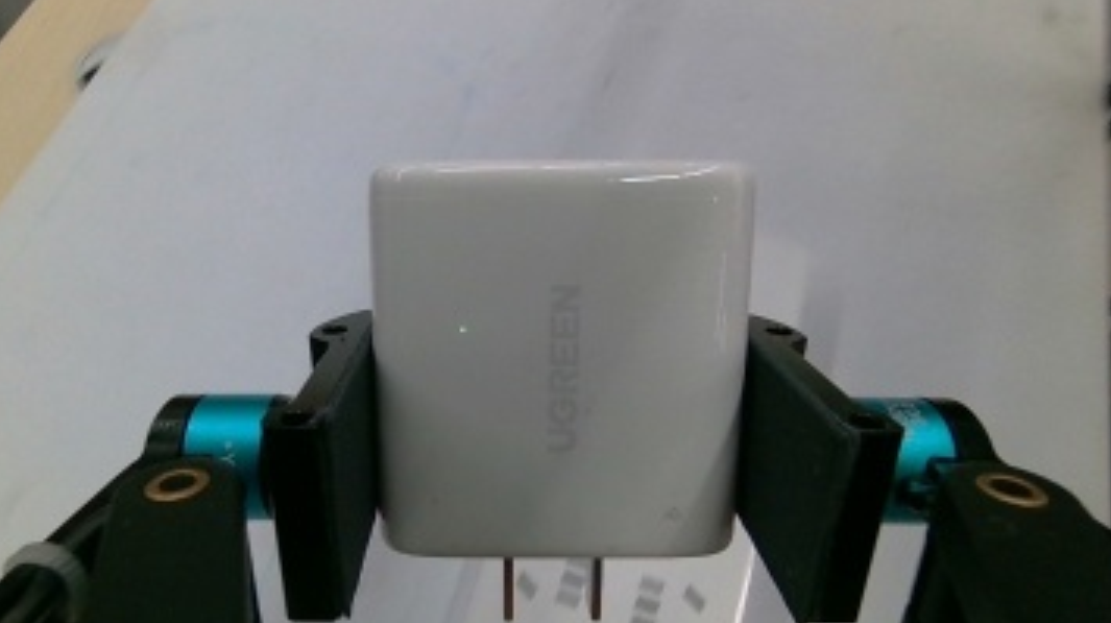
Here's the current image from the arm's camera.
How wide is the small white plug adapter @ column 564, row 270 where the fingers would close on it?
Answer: 48 mm.
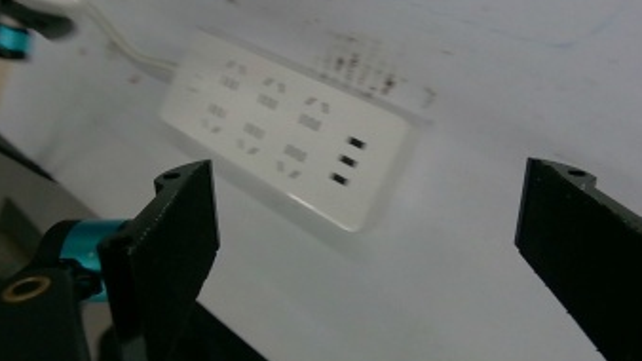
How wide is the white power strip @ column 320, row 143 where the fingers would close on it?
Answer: 83 mm.
